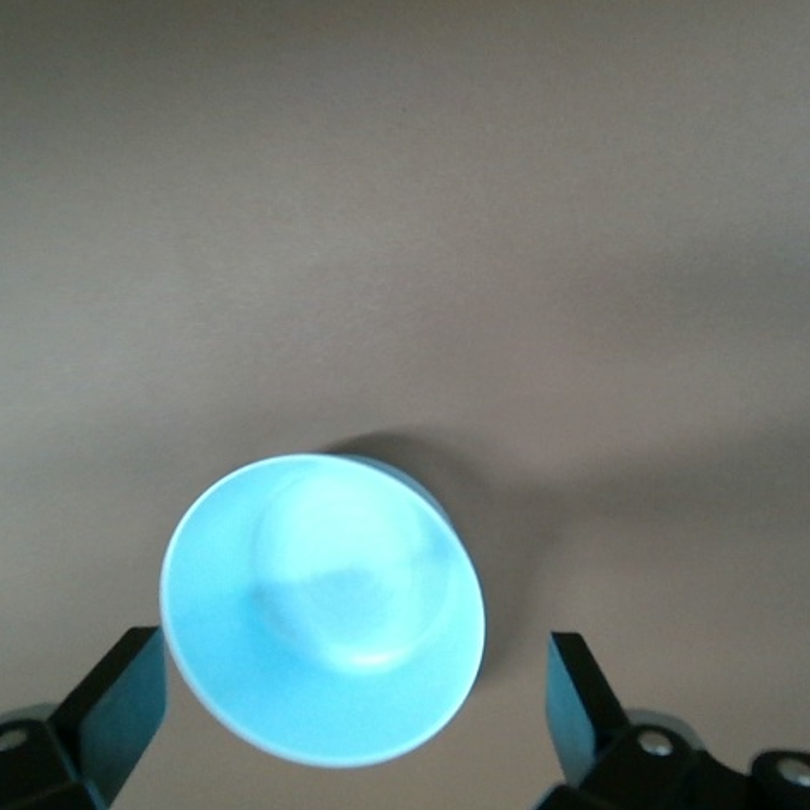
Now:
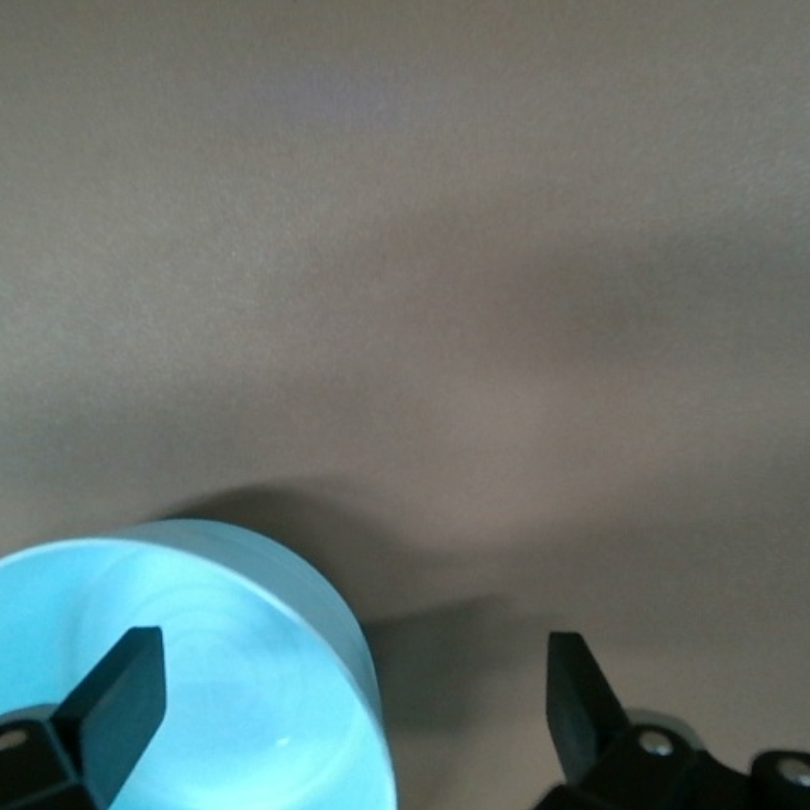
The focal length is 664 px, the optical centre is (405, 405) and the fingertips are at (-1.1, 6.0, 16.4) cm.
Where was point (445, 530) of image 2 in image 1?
[518, 465]
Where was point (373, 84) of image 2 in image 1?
[455, 161]
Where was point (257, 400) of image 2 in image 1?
[380, 373]
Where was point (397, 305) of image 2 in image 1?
[474, 307]
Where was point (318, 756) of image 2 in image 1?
[422, 622]
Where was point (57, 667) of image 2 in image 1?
[244, 565]
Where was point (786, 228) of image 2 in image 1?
[782, 244]
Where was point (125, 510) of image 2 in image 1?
[291, 449]
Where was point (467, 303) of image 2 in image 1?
[522, 305]
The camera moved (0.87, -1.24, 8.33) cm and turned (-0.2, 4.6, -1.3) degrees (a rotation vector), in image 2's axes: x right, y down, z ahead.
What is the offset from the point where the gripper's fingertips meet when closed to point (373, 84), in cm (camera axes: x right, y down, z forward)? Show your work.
Match in image 1: (455, 161)
Lens distortion: small
With the camera's turn undone = (455, 161) rotated by (0.2, -4.6, 1.3) degrees = (407, 160)
Parallax in y = 160 − 84 = 76 px
Pixels from centre = 160 − 405 = -245 px
Depth = (focal length × move down − pixels from centre × move ahead) ÷ parallax = (664 × (-1.24) − (-245) × 8.33) ÷ 76 = (-823.36 − (-2040.85)) ÷ 76 = 1217.49 ÷ 76 = 16.0 cm
Right of the camera = (x − centre x) × depth ÷ focal length = (373 − 405) × 16.0 ÷ 664 = -0.8 cm
Down from the camera = (y − centre y) × depth ÷ focal length = (84 − 405) × 16.0 ÷ 664 = -7.7 cm
Offset = (right, down, depth) − fingertips = (-0.8, -7.7, 16.0) − (-1.1, 6.0, 16.4) = (0.3, -13.7, -0.4) cm
Would closing now pinch that exact spot? no
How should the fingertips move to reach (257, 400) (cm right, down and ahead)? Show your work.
Match in image 1: (380, 373)
Lens distortion: small
With the camera's turn undone = (380, 373) rotated by (0.2, -4.6, 1.3) degrees = (327, 369)
Parallax in x = 327 − 257 = 70 px
Pixels from centre = 327 − 405 = -78 px
Depth = (focal length × move right − pixels from centre × move ahead) ÷ parallax = (664 × 0.87 − (-78) × 8.33) ÷ 70 = (577.68 − (-649.74)) ÷ 70 = 1227.42 ÷ 70 = 17.5 cm
Right of the camera = (x − centre x) × depth ÷ focal length = (257 − 405) × 17.5 ÷ 664 = -3.9 cm
Down from the camera = (y − centre y) × depth ÷ focal length = (400 − 405) × 17.5 ÷ 664 = -0.1 cm
Offset = (right, down, depth) − fingertips = (-3.9, -0.1, 17.5) − (-1.1, 6.0, 16.4) = (-2.8, -6.1, 1.1) cm
Would closing now pinch that exact spot? no
